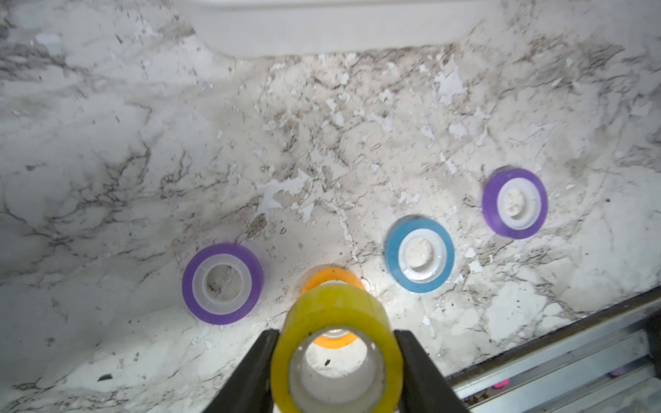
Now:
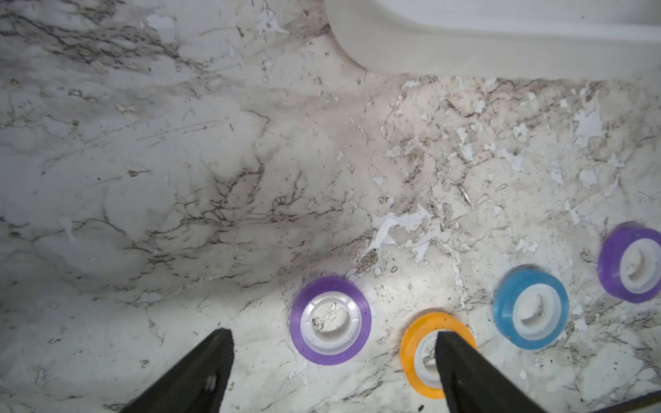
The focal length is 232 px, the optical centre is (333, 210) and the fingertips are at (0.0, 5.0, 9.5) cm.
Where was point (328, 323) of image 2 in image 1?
[225, 287]
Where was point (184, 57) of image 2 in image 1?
[70, 65]
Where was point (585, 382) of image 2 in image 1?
[491, 322]
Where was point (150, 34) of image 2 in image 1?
[40, 49]
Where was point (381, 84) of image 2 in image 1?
[251, 69]
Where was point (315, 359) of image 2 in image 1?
[212, 321]
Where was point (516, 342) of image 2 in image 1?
[410, 288]
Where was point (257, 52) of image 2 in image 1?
[136, 54]
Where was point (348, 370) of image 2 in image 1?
[250, 330]
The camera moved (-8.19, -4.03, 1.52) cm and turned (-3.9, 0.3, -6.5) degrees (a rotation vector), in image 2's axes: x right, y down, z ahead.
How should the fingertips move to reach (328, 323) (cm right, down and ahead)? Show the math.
Match in image 1: (225, 287)
Lens distortion: small
Without the rotation = (225, 287) rotated by (3.9, -0.3, 6.5) degrees = (218, 258)
Shift in x = 218 - 328 = -110 px
Pixels from centre = 218 - 333 = -115 px
Depth = (focal length * move right - pixels from centre * move ahead) / shift = (232 * (-8.19) - (-115) * 1.52) / (-110) = (-1900.08 - (-174.8)) / (-110) = -1725.28 / (-110) = 15.7 cm
Right of the camera: about -0.3 cm
Down from the camera: about 7.1 cm
From the fingertips = (right, down, depth) - fingertips = (-0.3, 7.1, 15.7) - (0.0, 5.0, 9.5) = (-0.3, 2.1, 6.2) cm
Between the fingers? no
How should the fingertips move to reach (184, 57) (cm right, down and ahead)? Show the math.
Match in image 1: (70, 65)
Lens distortion: small
Without the rotation = (70, 65) rotated by (3.9, -0.3, 6.5) degrees = (74, 10)
Shift in x = 74 - 184 = -110 px
Pixels from centre = 74 - 333 = -259 px
Depth = (focal length * move right - pixels from centre * move ahead) / shift = (232 * (-8.19) - (-259) * 1.52) / (-110) = (-1900.08 - (-393.68)) / (-110) = -1506.4 / (-110) = 13.7 cm
Right of the camera: about -8.9 cm
Down from the camera: about -8.5 cm
From the fingertips = (right, down, depth) - fingertips = (-8.9, -8.5, 13.7) - (0.0, 5.0, 9.5) = (-8.9, -13.5, 4.2) cm
Between the fingers? no
